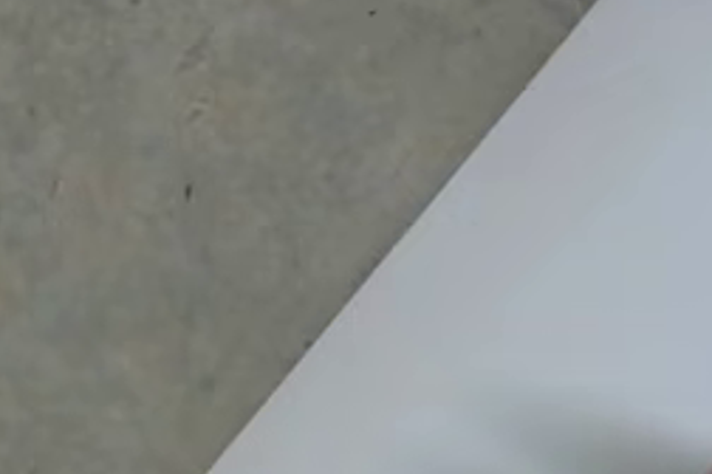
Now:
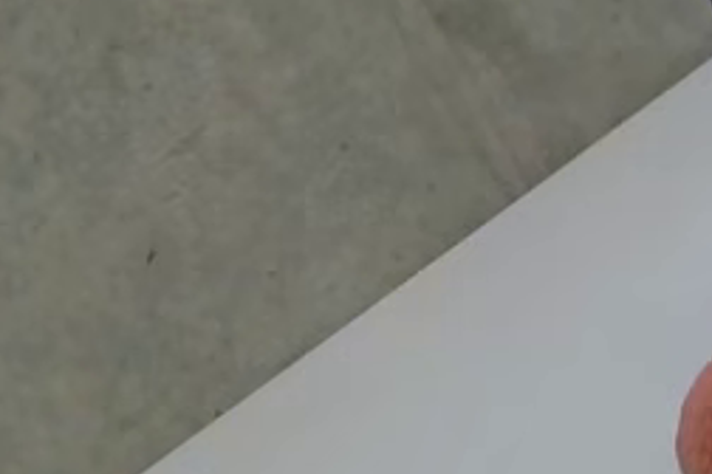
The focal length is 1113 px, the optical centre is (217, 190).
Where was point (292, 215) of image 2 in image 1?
[332, 104]
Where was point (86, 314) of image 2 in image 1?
[132, 273]
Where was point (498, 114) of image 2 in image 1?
out of view
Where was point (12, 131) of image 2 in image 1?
out of view
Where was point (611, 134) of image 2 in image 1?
out of view
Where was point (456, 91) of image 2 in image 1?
out of view
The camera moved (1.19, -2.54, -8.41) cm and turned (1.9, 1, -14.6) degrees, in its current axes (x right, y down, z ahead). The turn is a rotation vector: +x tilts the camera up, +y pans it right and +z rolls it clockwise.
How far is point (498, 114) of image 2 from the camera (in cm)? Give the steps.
Same point in image 1: out of view, so can't triangulate
Depth by eye ≈ 66.9 cm
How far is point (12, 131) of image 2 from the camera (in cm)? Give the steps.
Same point in image 1: out of view, so can't triangulate
Depth by eye ≈ 62.1 cm
